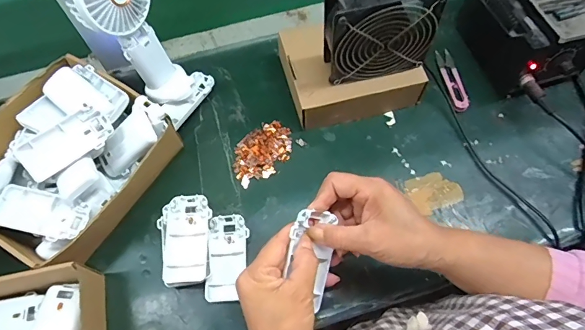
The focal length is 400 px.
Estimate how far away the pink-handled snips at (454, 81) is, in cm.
55.9
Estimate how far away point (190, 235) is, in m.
0.440
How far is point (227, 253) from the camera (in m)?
0.454
